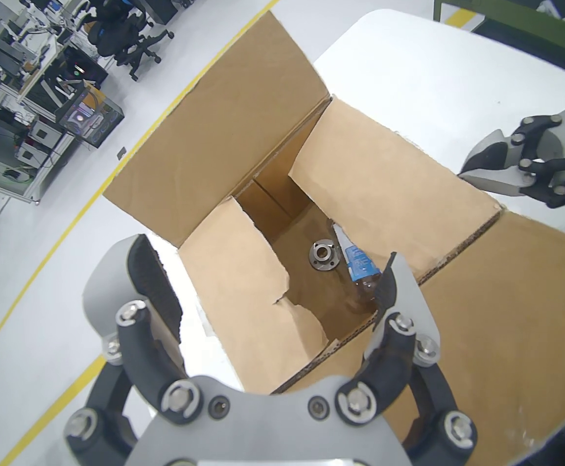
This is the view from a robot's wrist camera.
Prompt: Is the spot at pixel (497, 93) or the box @ (211, 144) the nearer one? Answer in a sentence.
Response: When the spot at pixel (497, 93) and the box @ (211, 144) are compared by distance to the camera, the closer is the box @ (211, 144).

Prompt: please estimate depth for the spot at pixel (45, 391)
Round it. Answer in a sentence.
Response: Along the camera's viewing axis, the spot at pixel (45, 391) is 147 cm out.

Prompt: What's the front-to-back distance from the spot at pixel (341, 82) to the spot at pixel (67, 158), relative to the camera? Round it. Answer in a sentence.
Response: From the viewpoint, the spot at pixel (67, 158) is farther than the spot at pixel (341, 82) by approximately 200 cm.

Prompt: Find the depth of the spot at pixel (39, 35). Round it. Answer in a sentence.
Response: Relative to the camera, the spot at pixel (39, 35) sits at a depth of 315 cm.

Prompt: Find the distance between the spot at pixel (514, 114) and the camera. Round it. Answer in a sentence.
Response: From where the picture was taken, the spot at pixel (514, 114) is about 36 cm away.

